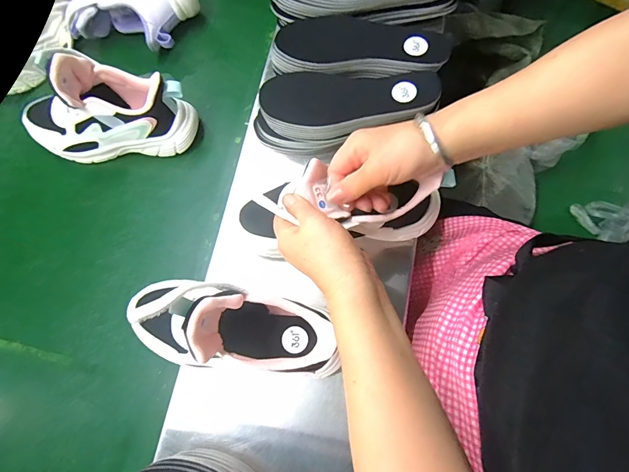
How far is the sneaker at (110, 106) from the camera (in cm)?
44.9
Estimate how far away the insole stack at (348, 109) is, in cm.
43.2
